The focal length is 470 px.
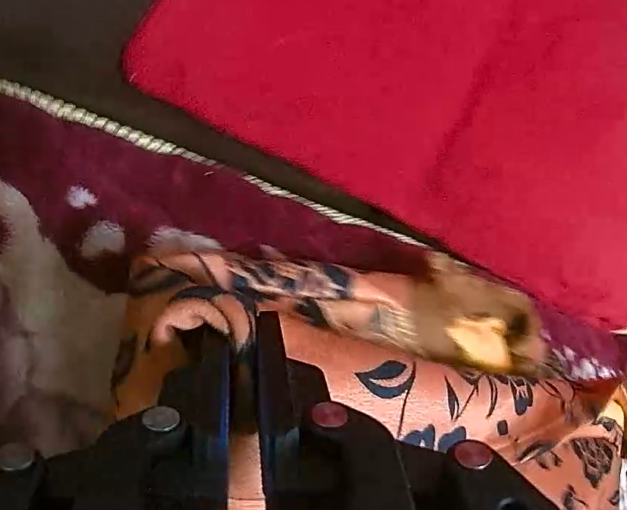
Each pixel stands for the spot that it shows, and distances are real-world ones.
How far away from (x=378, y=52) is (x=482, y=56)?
0.09 meters

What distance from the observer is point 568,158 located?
15.34 inches

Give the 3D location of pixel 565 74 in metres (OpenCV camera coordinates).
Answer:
(0.218, -0.140, 0.330)

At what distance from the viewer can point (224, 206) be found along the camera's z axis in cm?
26.9

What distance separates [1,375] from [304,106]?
0.22 metres

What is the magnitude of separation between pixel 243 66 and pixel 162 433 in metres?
0.21

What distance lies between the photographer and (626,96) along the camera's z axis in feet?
1.20

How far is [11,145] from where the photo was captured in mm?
187

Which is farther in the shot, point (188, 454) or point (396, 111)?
point (396, 111)

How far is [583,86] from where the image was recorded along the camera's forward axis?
343 millimetres

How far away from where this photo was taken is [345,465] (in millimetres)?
71

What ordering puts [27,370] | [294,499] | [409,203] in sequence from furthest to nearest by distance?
[409,203] → [27,370] → [294,499]

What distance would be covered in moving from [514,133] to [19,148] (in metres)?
0.35

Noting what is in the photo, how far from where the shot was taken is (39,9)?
0.17m

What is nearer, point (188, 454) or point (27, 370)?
point (188, 454)

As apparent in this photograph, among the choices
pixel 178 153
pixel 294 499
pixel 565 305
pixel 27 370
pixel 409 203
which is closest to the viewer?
pixel 294 499

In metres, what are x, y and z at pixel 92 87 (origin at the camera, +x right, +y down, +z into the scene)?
(-0.114, -0.087, 0.214)

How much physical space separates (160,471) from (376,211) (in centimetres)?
29.6

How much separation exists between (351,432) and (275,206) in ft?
0.74

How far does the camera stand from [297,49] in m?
0.24

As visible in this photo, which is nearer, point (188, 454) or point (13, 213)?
point (188, 454)

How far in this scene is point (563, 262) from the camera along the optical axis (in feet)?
1.60

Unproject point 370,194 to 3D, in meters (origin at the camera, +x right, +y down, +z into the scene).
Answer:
(0.042, -0.042, 0.335)
